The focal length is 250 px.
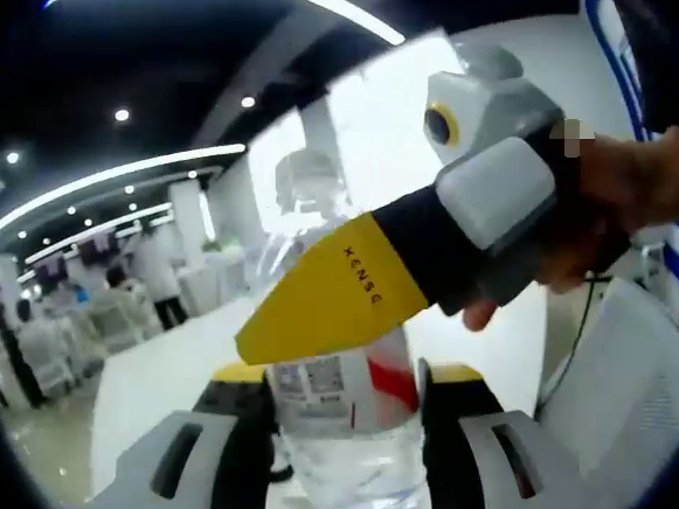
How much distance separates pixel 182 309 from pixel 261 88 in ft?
9.410

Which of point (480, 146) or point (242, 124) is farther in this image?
point (242, 124)

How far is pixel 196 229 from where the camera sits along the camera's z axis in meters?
5.073

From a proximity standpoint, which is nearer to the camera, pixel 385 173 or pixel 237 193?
pixel 385 173

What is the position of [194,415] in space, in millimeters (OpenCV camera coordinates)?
(-46, 51, 56)

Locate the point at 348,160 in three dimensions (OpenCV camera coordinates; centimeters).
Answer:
(11.7, -119.9, 301.0)

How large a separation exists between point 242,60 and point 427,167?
235.3cm

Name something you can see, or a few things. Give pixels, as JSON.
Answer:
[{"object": "white chair", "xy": [631, 391]}]

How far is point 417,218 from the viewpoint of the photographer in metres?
0.051

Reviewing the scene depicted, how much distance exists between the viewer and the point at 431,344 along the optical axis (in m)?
0.481

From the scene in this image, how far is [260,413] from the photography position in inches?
2.53

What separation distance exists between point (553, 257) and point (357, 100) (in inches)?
124.42

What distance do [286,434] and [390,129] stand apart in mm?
2885

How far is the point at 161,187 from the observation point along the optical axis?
474.6cm

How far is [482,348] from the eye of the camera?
16.14 inches

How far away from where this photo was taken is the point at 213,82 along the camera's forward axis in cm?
226.8

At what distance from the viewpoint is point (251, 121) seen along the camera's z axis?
401.8 centimetres

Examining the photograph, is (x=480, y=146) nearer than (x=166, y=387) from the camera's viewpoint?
Yes
